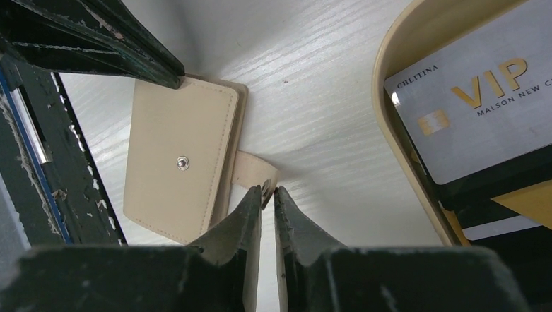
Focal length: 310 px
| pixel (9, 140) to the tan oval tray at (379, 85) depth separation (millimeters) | 151 |
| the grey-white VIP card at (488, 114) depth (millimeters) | 127 |
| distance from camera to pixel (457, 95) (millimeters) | 131 |
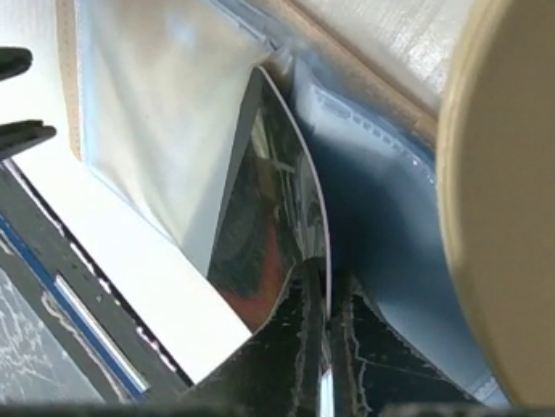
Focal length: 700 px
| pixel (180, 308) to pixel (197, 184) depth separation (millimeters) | 63 |
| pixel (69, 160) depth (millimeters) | 252 |
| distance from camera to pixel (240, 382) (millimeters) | 85 |
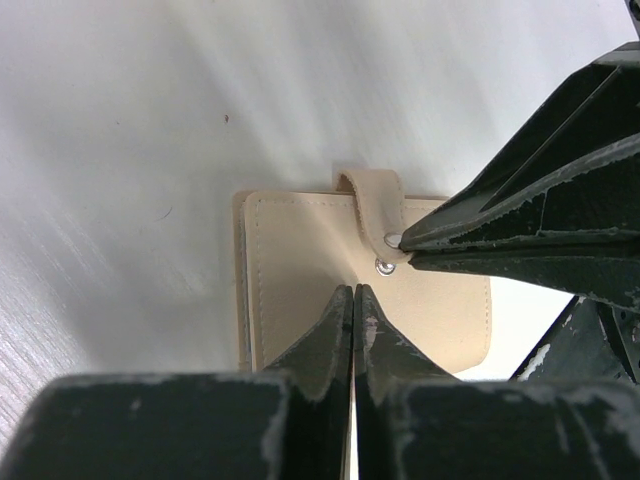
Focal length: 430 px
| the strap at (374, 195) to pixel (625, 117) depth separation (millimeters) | 60 |
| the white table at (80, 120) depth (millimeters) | 130 |
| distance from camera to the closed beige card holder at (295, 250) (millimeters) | 148 |
